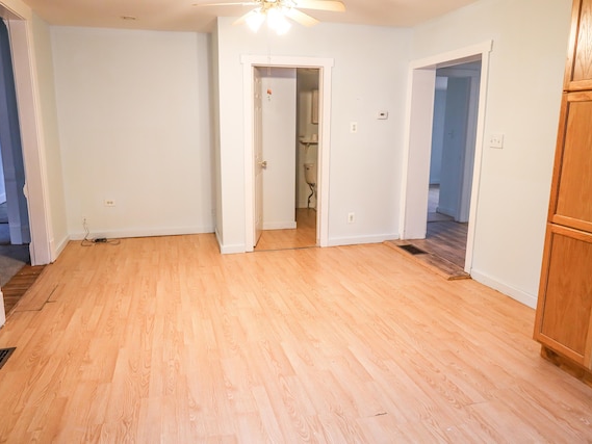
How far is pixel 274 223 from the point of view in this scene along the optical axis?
19.4 ft

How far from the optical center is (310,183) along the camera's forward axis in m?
7.03

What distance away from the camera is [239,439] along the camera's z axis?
1969mm

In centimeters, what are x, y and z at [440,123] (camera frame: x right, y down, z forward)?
(335, -229, 1034)

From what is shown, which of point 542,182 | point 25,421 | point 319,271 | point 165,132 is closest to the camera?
point 25,421

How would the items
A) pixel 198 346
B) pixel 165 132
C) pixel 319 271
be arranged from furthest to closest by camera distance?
pixel 165 132 → pixel 319 271 → pixel 198 346

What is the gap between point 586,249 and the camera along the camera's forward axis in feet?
7.63

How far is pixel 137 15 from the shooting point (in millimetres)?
4253

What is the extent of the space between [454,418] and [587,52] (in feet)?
6.33

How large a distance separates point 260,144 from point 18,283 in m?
2.90

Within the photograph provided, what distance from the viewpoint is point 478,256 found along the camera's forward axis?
13.2ft

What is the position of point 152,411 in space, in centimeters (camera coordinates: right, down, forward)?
(-70, 93, 214)

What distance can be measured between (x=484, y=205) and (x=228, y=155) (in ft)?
8.29

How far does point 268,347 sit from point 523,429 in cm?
142

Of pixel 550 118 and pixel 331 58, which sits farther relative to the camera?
pixel 331 58

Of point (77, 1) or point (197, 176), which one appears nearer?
point (77, 1)

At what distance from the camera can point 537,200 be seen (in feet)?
11.0

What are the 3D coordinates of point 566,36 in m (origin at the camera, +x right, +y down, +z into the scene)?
(1.82, -1.24, 3.02)

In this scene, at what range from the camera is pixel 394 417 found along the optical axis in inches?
84.2

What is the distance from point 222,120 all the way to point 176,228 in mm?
1698

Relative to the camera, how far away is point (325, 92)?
15.6 feet

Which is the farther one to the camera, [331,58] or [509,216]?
[331,58]

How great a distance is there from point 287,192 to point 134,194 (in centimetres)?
195
